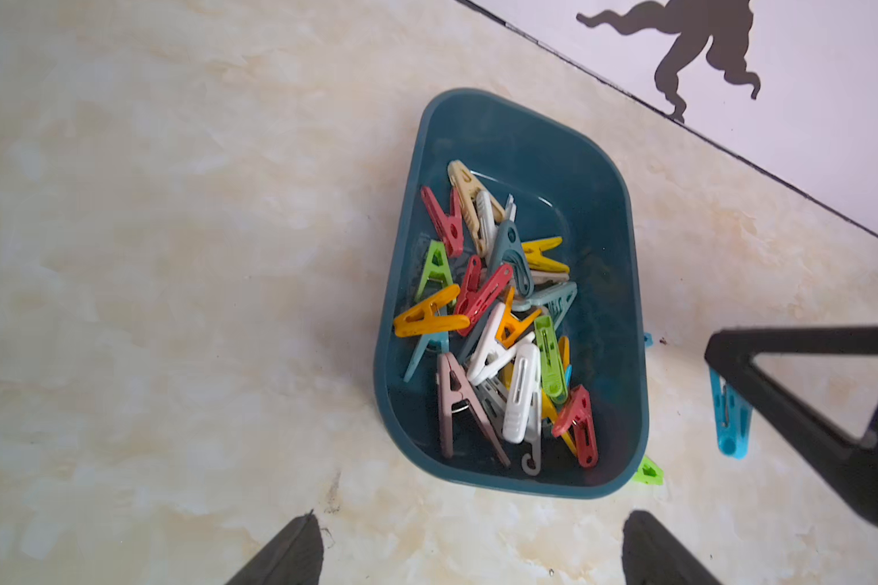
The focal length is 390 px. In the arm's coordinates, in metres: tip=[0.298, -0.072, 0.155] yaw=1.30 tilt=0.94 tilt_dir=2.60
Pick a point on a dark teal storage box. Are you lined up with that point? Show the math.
Dark teal storage box: pixel (533, 158)
Going straight down, the gripper lands at: (376, 523)
Gap right in the picture: about 0.097 m
Gap up in the picture: about 0.251 m
Picture right, in the arm's axes = (cos(yaw), sin(yaw)) = (cos(1.30), sin(1.30)) = (0.267, 0.964)
Picture up, in the arm's axes = (-sin(yaw), cos(yaw)) = (-0.964, 0.267)
Move = gap right * picture right + gap up * picture up = 0.097 * (0.267, 0.964) + 0.251 * (-0.964, 0.267) = (-0.216, 0.161) m
New position = tip + move = (0.298, -0.072) + (-0.216, 0.161) = (0.082, 0.089) m
Distance to move = sqrt((-0.216)^2 + 0.161^2) = 0.269 m
Lined up (within 0.02 m)? 0.269 >= 0.02, so no
